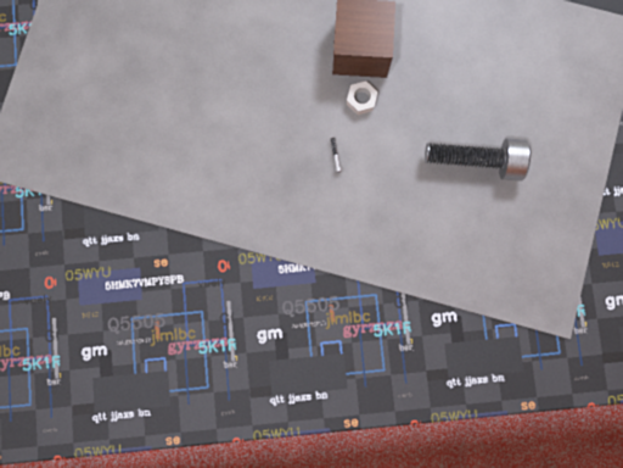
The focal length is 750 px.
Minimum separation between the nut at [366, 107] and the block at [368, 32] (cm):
0.9 cm
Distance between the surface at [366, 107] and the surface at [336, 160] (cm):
5.6 cm
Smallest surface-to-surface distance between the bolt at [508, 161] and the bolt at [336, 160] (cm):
7.6 cm
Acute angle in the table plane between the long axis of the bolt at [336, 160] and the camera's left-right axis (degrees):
81 degrees
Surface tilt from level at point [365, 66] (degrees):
90 degrees
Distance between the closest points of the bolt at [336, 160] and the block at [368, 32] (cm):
6.2 cm
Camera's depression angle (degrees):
82 degrees
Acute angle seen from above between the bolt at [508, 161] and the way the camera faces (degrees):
84 degrees
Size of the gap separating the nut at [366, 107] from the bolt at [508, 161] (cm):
6.0 cm
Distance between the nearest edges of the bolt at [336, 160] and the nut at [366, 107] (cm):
3.2 cm
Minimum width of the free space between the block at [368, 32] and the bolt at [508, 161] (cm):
7.6 cm
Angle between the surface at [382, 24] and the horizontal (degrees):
0 degrees
